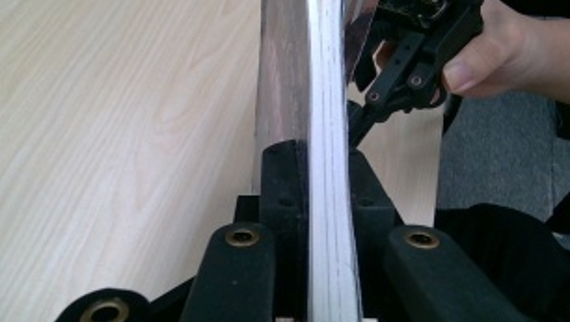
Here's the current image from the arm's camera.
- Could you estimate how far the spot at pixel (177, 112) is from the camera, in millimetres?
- ~388 millimetres
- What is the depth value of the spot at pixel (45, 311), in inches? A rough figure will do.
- ~12 inches
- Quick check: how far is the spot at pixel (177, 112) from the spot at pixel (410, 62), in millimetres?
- ~241 millimetres
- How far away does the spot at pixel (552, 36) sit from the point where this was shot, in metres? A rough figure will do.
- ~0.26 metres
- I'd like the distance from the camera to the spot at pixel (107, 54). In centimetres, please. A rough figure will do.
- ~42 centimetres
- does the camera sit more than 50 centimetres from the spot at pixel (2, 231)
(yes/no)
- no
